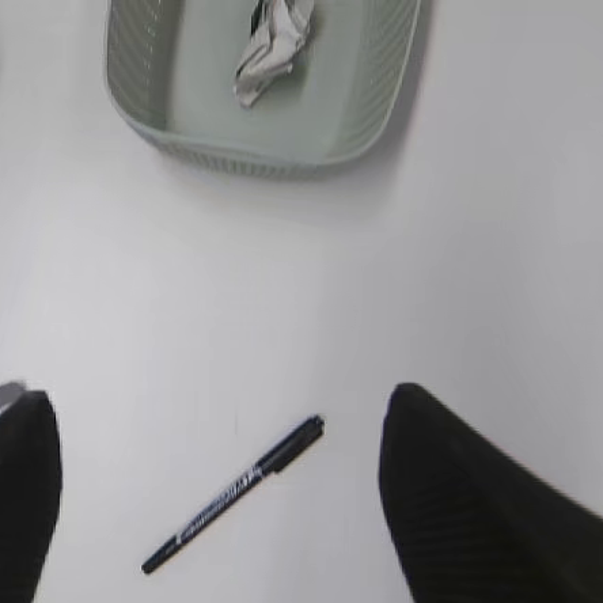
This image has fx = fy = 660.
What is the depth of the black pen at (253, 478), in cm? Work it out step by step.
True span ≈ 13.8 cm
Edges: (143, 571), (322, 421)
Apparent span = √((322 − 143)² + (571 − 421)²) = 234 px
Distance = focal length × true span ÷ apparent span = 660 × 13.8 ÷ 234 = 38.9 cm
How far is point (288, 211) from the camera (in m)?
0.415
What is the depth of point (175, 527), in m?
0.404
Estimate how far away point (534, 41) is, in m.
0.421
